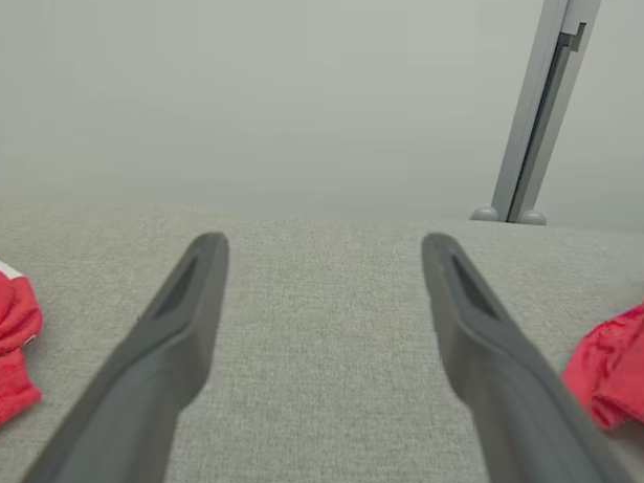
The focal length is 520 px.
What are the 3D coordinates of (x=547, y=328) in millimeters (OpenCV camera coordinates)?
(132, 51, 299)

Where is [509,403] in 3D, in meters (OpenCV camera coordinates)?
(0.025, 0.022, 0.069)

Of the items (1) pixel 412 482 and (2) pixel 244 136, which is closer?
(1) pixel 412 482

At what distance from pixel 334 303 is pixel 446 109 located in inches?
17.19

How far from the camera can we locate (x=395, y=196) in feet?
2.389

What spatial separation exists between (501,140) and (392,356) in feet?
1.634

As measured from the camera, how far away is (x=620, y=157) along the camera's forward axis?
690 mm

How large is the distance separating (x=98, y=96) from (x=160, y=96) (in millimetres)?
81

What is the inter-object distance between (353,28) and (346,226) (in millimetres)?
324

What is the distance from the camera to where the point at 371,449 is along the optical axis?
224 mm

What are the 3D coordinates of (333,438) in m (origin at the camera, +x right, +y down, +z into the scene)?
(0.005, 0.085, 0.229)

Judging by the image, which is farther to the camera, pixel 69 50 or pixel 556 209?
pixel 556 209

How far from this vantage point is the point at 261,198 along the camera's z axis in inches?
29.00

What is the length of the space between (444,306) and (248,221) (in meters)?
0.333

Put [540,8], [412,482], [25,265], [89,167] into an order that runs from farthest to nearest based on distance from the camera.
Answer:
[89,167], [540,8], [25,265], [412,482]

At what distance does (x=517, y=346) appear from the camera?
0.250 feet

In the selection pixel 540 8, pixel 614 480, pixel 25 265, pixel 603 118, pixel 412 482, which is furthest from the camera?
pixel 603 118

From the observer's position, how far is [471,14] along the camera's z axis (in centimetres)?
60.0

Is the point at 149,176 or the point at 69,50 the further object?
the point at 149,176

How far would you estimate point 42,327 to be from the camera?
0.920 ft

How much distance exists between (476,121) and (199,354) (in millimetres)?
651

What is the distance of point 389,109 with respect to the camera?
663 mm

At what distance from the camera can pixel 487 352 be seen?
0.247ft
